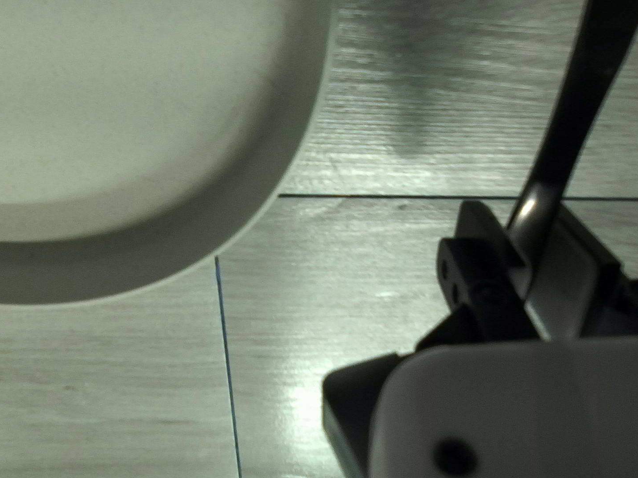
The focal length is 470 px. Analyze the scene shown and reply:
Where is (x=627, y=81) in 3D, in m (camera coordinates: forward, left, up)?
(0.185, -0.120, 0.061)

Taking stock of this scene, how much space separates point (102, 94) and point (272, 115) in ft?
0.202

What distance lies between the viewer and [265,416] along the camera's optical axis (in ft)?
1.046

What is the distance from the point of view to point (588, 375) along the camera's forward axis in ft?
0.255

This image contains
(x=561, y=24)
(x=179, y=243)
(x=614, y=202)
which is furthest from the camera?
(x=614, y=202)

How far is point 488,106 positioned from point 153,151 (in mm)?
133

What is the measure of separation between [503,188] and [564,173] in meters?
0.093

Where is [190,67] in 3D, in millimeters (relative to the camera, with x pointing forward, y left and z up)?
(167, 45, 60)

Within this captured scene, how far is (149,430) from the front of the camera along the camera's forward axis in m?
0.321

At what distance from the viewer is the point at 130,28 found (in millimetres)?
159

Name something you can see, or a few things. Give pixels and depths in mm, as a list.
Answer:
- dark metal utensil (581,97): 108 mm

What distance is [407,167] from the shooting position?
20.3 centimetres

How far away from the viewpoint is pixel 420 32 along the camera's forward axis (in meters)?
0.168

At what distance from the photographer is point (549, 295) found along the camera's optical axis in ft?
0.461

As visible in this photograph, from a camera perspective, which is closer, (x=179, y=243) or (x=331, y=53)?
(x=331, y=53)

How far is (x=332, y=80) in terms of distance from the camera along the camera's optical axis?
17.7 centimetres

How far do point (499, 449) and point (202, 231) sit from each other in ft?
0.499

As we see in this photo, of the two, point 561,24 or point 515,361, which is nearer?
point 515,361
